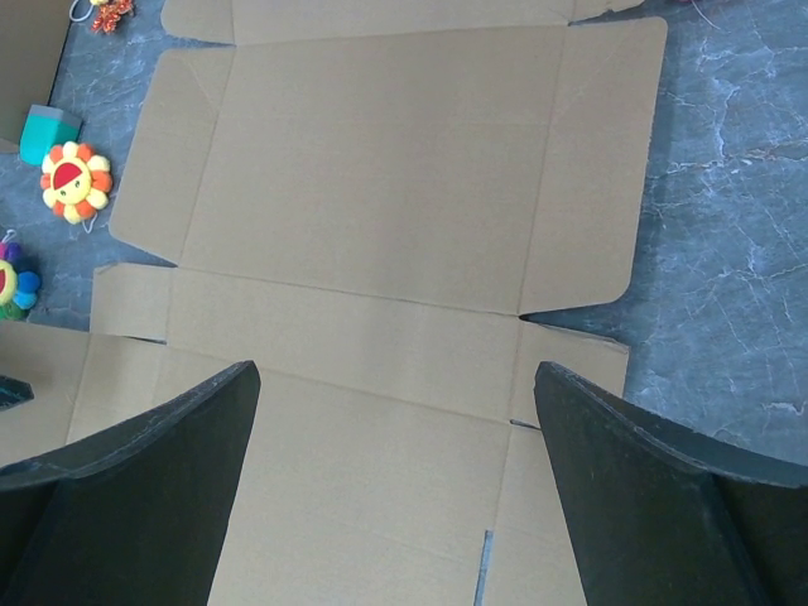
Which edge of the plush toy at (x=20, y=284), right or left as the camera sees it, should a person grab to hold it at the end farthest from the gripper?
Left

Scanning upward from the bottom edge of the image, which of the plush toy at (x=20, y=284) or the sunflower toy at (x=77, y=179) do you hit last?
The sunflower toy

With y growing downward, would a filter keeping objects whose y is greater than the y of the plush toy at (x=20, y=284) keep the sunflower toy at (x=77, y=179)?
No

